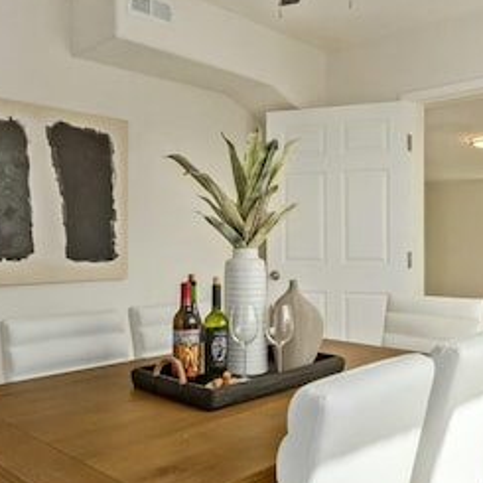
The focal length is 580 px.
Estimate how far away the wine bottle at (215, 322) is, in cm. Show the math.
Opposite edges: (215, 277), (214, 379)
Actual size ≈ 30.8 cm
Size in the image = √((215 − 214)² + (379 − 277)²) = 102 px
Depth = focal length × actual size / size in the image = 580 × 30.8 / 102 = 175.1 cm
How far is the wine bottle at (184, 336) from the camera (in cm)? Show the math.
Opposite edges: (186, 279), (186, 380)
Actual size ≈ 29.6 cm
Size in the image = 380 − 279 = 101 px
Depth = focal length × actual size / size in the image = 580 × 29.6 / 101 = 170.0 cm
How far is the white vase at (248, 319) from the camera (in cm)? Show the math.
Opposite edges: (244, 247), (248, 377)
Actual size ≈ 38.1 cm
Size in the image = √((248 − 244)² + (377 − 247)²) = 130 px
Depth = focal length × actual size / size in the image = 580 × 38.1 / 130 = 170.0 cm
